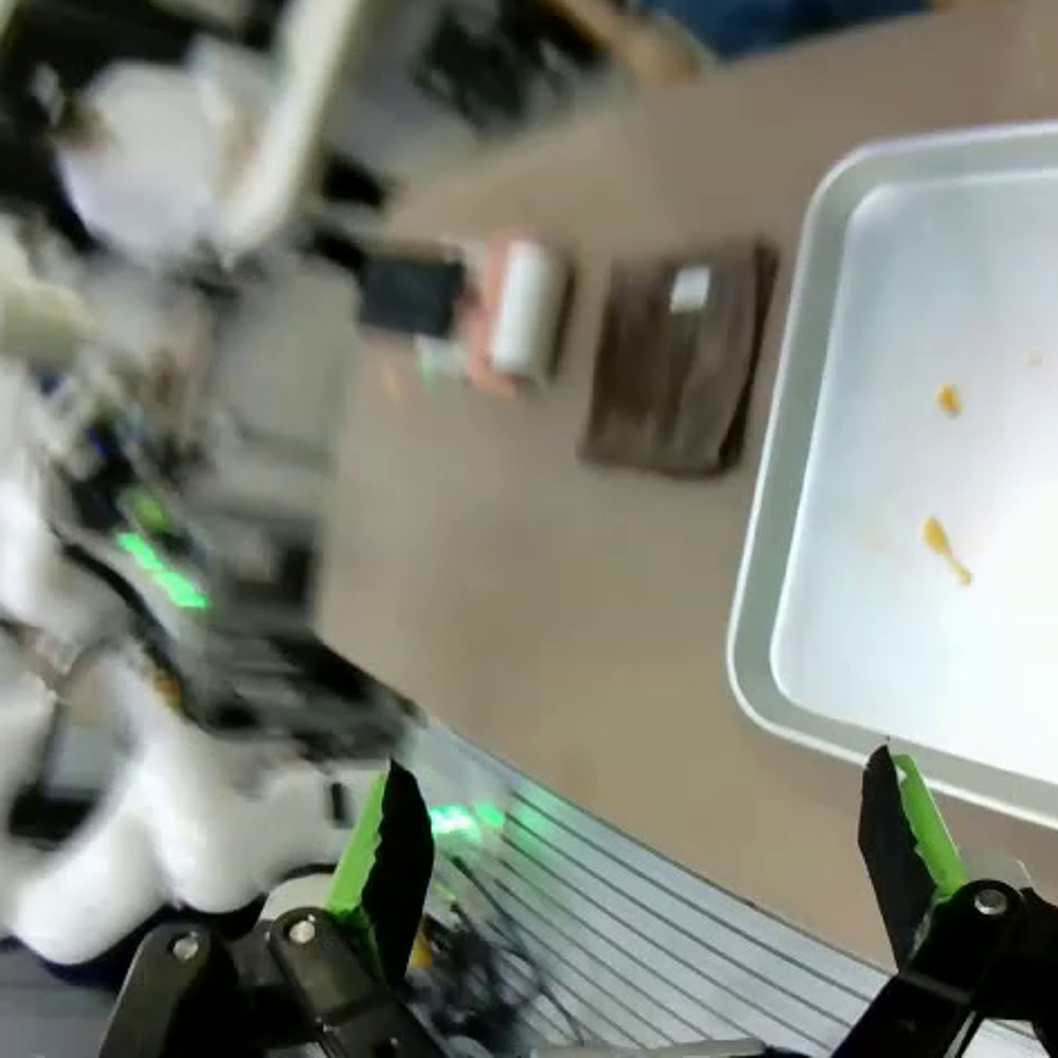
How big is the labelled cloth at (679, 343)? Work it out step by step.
Physical size ≈ 16.6 cm
Edges: (656, 471), (696, 252)
Size in the image = √((696 − 656)² + (471 − 252)²) = 223 px
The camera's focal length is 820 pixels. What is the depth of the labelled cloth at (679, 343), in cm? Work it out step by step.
Depth = focal length × physical size / size in the image = 820 × 16.6 / 223 = 61.0 cm
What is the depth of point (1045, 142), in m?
0.370
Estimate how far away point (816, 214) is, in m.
0.484
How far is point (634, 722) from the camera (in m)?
0.586
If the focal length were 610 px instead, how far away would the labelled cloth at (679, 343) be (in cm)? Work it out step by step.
Depth = focal length × physical size / size in the image = 610 × 16.6 / 223 = 45.4 cm
